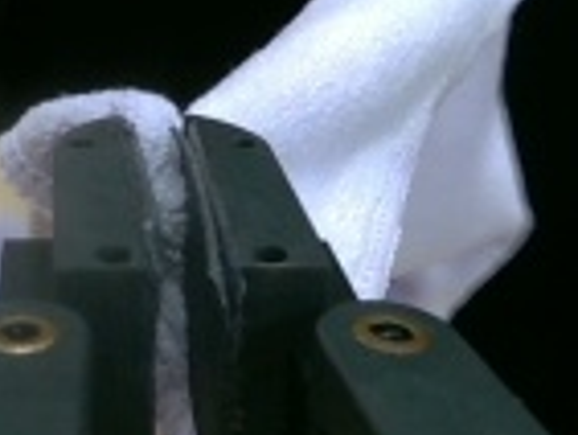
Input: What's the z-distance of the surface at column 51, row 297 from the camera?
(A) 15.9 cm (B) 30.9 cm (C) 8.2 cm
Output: (C)
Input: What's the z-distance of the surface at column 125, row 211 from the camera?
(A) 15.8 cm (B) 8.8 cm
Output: (B)
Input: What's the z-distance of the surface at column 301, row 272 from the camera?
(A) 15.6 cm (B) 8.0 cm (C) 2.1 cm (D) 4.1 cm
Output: (B)
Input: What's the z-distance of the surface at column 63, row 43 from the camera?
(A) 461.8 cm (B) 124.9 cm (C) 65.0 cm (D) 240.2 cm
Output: (B)
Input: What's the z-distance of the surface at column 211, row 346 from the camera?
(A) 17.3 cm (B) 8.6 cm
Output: (B)
